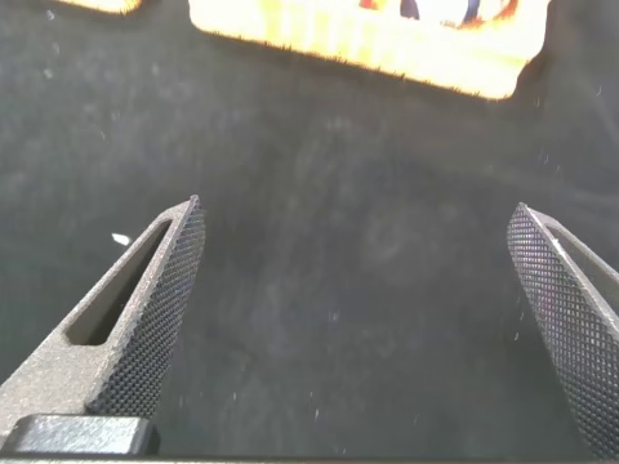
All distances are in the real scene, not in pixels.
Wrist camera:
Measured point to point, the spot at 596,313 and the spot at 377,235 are 315 millimetres apart.
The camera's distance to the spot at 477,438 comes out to 332 millimetres.
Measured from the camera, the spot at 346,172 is 430 millimetres away.
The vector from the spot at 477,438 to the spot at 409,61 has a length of 385 millimetres.
